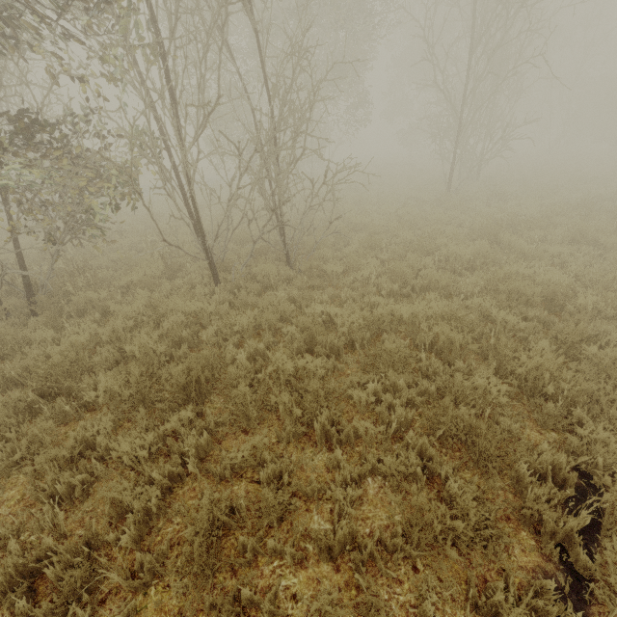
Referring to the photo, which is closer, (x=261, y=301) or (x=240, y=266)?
(x=261, y=301)

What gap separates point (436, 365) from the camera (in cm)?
437

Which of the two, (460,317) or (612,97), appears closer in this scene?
(460,317)

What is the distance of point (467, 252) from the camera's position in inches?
286

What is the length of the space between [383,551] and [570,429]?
2.72m

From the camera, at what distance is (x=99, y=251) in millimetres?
8148

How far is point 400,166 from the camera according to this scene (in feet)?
82.7

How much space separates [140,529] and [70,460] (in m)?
1.47

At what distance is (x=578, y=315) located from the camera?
482 centimetres

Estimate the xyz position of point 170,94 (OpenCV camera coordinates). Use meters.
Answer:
(-2.48, -3.83, 5.53)

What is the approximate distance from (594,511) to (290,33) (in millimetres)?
22611

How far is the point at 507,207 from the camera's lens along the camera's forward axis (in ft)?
39.2

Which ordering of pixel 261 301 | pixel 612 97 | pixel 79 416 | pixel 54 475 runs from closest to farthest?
pixel 54 475
pixel 79 416
pixel 261 301
pixel 612 97

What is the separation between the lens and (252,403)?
3916 millimetres

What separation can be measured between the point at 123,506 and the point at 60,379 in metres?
2.35

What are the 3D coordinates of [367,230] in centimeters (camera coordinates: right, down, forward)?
(193, -253, 1006)

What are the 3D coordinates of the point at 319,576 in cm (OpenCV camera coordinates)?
(9, 225, 259)

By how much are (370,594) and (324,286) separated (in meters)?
5.66

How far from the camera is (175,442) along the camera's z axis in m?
3.60

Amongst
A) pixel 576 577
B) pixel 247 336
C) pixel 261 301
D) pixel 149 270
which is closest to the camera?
pixel 576 577

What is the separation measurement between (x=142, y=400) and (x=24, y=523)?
5.22ft

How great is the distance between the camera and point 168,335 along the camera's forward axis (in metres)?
5.54

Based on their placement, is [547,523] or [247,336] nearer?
[547,523]
